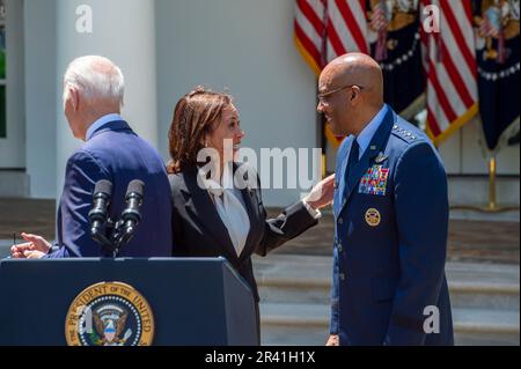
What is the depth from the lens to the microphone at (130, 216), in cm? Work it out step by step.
Edges: (137, 179), (124, 244)
Physical size across the view: about 15.8 cm
Apparent size = sqrt((137 - 124)^2 + (244 - 179)^2) = 66 px
Focal length: about 2180 px
Distance = focal length * physical size / apparent size = 2180 * 15.8 / 66 = 521.9 cm
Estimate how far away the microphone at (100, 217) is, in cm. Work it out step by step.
Edges: (103, 179), (102, 246)
Physical size across the view: about 15.8 cm
Apparent size = sqrt((103 - 102)^2 + (246 - 179)^2) = 67 px
Distance = focal length * physical size / apparent size = 2180 * 15.8 / 67 = 514.1 cm
